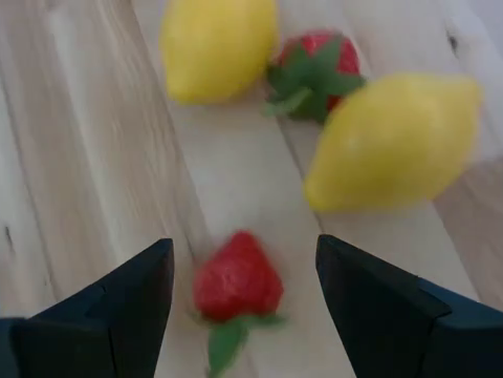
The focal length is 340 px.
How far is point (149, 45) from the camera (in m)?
0.163
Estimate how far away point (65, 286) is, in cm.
15.4
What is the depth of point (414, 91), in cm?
10.2
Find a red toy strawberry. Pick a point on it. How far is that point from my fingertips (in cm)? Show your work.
Where the fingertips would meet: at (243, 252), depth ≈ 11.0 cm
Red toy strawberry: at (314, 77), depth ≈ 11.8 cm
Forward = object depth − fingertip depth = 11.8 − 11.0 = 0.8 cm
Right of the fingertips ≈ 2.6 cm
Down from the fingertips ≈ -5.9 cm
Straight-line distance = √(forward² + right² + down²) = √(0.8² + 2.6² + (-5.9)²) = 6.5 cm
